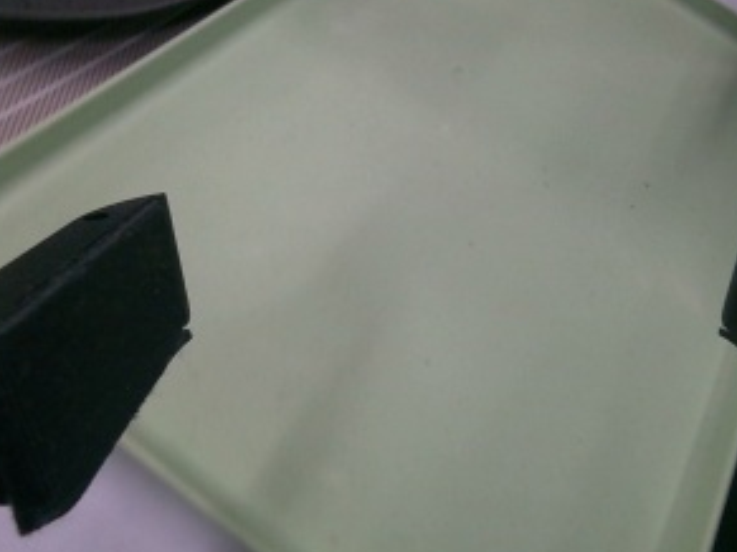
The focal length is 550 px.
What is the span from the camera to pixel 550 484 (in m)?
0.182

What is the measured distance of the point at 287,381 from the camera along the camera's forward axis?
0.185 metres

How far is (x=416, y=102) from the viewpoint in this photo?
0.814ft

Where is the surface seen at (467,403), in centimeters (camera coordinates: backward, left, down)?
(-19.0, -3.5, 4.5)

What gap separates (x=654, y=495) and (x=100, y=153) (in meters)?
0.235

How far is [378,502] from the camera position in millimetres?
172

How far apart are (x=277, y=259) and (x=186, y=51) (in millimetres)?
99

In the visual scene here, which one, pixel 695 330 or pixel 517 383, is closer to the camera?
pixel 517 383

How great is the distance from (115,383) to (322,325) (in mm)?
121

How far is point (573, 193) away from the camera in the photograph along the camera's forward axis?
0.785 ft

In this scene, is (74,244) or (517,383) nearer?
(74,244)

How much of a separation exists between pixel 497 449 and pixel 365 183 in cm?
11.3

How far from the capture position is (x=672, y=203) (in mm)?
246

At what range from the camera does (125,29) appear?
0.243m

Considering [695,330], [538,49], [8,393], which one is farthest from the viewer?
[538,49]

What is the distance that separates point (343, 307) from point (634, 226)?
0.452 feet

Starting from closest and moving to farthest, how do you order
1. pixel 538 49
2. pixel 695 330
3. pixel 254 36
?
pixel 695 330, pixel 254 36, pixel 538 49

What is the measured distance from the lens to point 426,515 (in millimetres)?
172

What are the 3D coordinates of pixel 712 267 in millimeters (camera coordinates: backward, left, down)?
(-233, -155, -4)

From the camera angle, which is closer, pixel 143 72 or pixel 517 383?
pixel 517 383

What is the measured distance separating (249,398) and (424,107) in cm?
14.8

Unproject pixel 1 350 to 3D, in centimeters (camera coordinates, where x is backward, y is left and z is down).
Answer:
(-5.9, 3.7, 0.8)

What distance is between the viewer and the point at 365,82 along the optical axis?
9.75 inches
